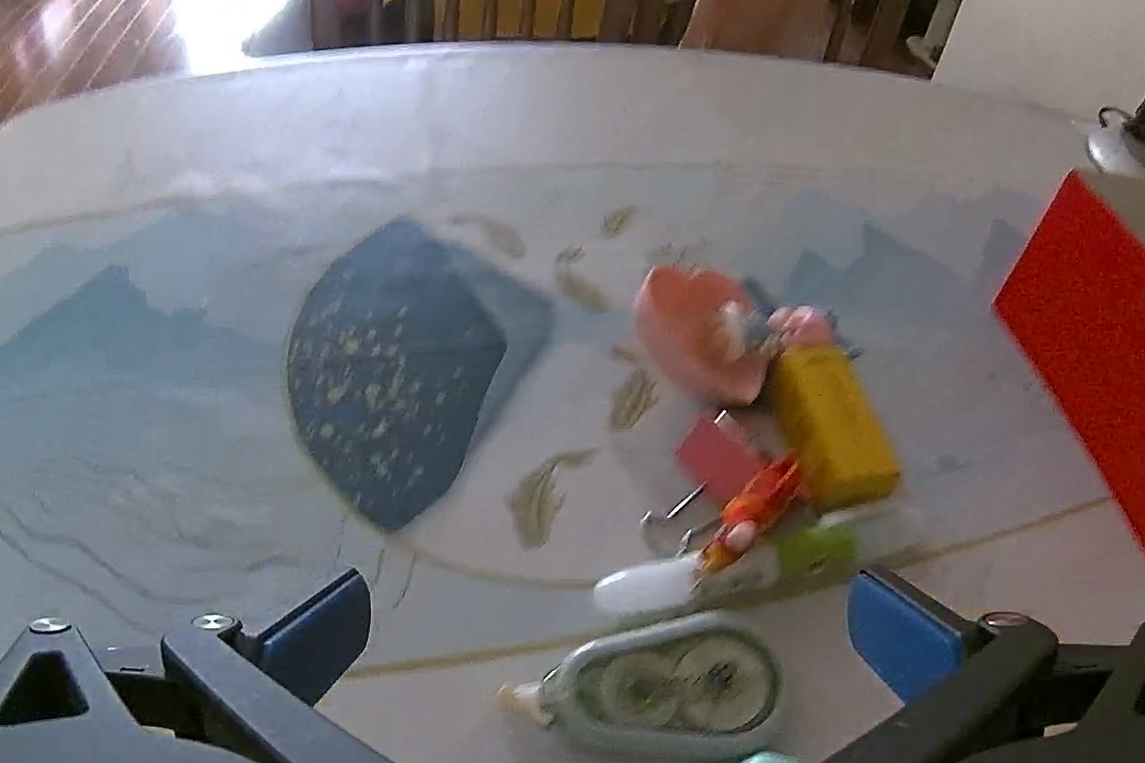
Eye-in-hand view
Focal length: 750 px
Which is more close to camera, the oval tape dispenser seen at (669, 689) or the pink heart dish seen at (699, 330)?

The oval tape dispenser is nearer.

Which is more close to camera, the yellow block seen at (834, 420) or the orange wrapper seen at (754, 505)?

The orange wrapper is nearer.

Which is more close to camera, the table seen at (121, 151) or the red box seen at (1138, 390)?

The red box is nearer.

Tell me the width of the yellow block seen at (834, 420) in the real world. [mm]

About 41 mm across.

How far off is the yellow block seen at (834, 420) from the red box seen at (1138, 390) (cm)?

~18.0 cm

